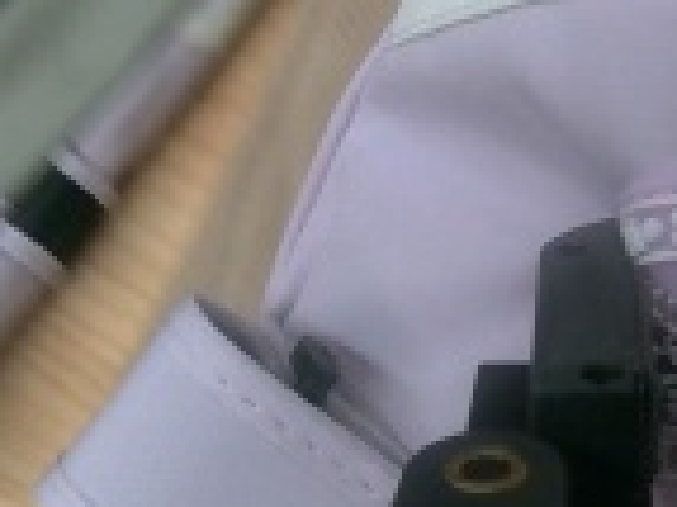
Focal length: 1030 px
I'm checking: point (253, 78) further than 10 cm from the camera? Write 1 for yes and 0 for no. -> 1
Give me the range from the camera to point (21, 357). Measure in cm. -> Around 25.2 cm.
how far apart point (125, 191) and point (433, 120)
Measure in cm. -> approx 16.1 cm
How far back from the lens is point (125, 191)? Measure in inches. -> Roughly 10.4 in.
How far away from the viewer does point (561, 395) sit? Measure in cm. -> Close to 7.4 cm.
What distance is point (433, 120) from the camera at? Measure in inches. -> 4.5 in or so.
